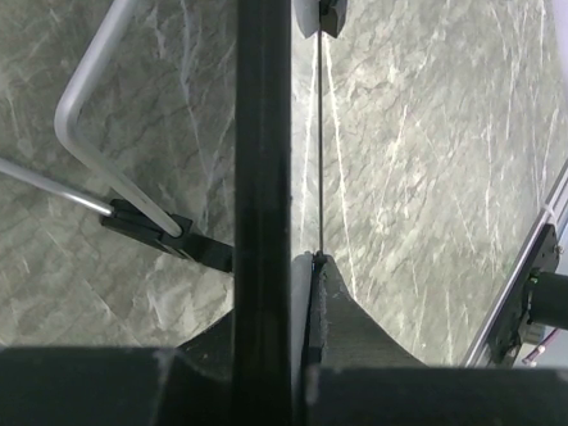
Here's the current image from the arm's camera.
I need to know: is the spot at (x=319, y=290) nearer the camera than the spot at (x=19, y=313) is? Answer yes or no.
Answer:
Yes.
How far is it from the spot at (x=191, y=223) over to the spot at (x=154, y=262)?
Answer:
Approximately 2.5 cm.
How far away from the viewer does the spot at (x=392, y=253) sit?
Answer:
Approximately 38.4 cm.
